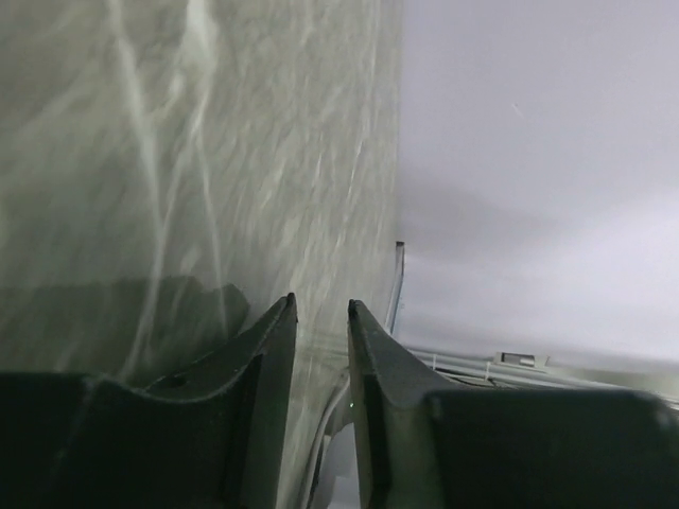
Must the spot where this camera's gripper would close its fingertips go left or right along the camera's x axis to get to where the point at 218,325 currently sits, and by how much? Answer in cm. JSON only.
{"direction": "left", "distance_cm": 2.9}

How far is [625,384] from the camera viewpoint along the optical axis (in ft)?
2.565

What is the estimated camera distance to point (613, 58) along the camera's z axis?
448 mm

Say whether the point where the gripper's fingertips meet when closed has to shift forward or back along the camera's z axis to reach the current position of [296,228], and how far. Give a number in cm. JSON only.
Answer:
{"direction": "forward", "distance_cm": 2.8}

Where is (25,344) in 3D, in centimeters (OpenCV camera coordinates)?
(-4.8, 1.3, 6.3)

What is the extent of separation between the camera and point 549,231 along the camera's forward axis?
2.014 feet

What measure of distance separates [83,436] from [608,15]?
0.560 metres

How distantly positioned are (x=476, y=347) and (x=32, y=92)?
0.863m

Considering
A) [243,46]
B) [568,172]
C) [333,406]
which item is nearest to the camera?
[243,46]

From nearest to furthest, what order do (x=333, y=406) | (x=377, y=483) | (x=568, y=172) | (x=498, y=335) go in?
(x=377, y=483), (x=333, y=406), (x=568, y=172), (x=498, y=335)

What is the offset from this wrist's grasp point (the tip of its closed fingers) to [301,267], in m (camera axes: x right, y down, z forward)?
(-0.011, -0.013, 0.041)

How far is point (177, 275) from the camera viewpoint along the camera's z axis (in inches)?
3.91

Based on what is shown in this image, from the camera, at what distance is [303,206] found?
0.184 metres

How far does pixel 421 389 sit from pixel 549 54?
514 mm

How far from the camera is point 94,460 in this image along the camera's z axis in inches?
1.44

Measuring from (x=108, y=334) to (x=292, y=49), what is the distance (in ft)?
0.387

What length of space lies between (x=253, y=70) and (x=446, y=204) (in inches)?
21.13

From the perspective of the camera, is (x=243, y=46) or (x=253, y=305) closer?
(x=243, y=46)

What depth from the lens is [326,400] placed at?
0.272 m

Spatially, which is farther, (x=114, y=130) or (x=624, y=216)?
(x=624, y=216)

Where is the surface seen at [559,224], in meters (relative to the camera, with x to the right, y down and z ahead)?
(0.323, -0.048, 0.601)

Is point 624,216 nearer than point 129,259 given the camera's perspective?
No

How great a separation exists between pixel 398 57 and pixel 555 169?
277 mm

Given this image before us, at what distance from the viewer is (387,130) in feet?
1.310

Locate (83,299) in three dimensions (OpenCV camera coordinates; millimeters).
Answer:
(-45, 8, 73)

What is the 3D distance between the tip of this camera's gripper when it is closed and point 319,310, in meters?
0.083

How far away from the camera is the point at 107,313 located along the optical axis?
7.9 cm
